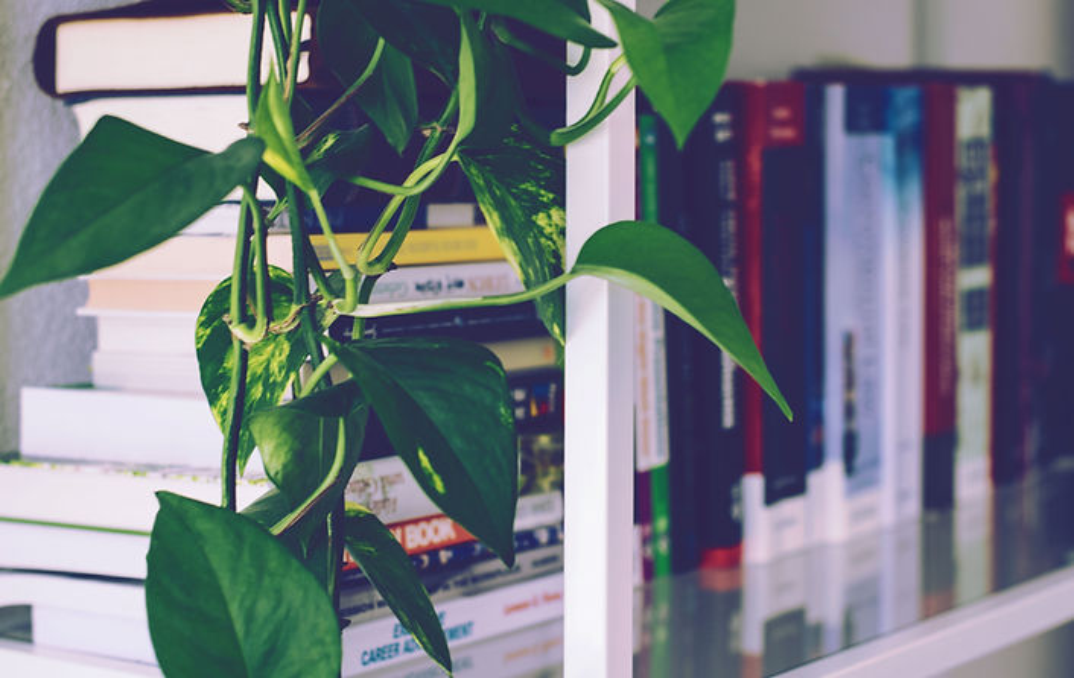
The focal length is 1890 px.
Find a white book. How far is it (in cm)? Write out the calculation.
Pixel: (852, 327)
Edges: (843, 85), (852, 532)
Size in the image = sqrt((852 - 843)^2 + (532 - 85)^2) = 447 px
Actual size: about 24.3 cm
Depth = focal length * actual size / size in the image = 1890 * 24.3 / 447 = 102.7 cm
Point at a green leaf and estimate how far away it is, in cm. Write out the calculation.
Pixel: (446, 426)
Edges: (390, 339), (513, 560)
Size in the image = sqrt((513 - 390)^2 + (560 - 339)^2) = 253 px
Actual size: about 8.2 cm
Depth = focal length * actual size / size in the image = 1890 * 8.2 / 253 = 61.3 cm
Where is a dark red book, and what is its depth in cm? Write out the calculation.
Pixel: (772, 310)
Edges: (767, 557), (776, 82)
Size in the image = sqrt((776 - 767)^2 + (557 - 82)^2) = 475 px
Actual size: about 24.6 cm
Depth = focal length * actual size / size in the image = 1890 * 24.6 / 475 = 97.9 cm
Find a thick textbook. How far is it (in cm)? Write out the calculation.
Pixel: (715, 362)
Edges: (720, 93), (720, 563)
Size in the image = 563 - 93 = 470 px
Actual size: about 23.7 cm
Depth = focal length * actual size / size in the image = 1890 * 23.7 / 470 = 95.3 cm
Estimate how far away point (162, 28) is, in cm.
78.3
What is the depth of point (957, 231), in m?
1.088
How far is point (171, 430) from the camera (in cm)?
78.7
